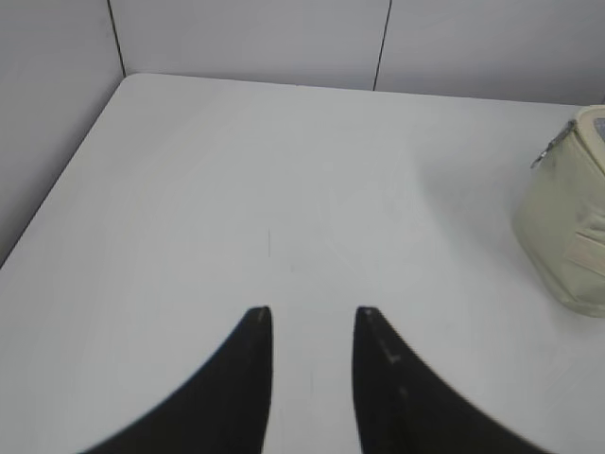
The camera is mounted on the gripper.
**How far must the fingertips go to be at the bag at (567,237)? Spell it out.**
fourteen inches

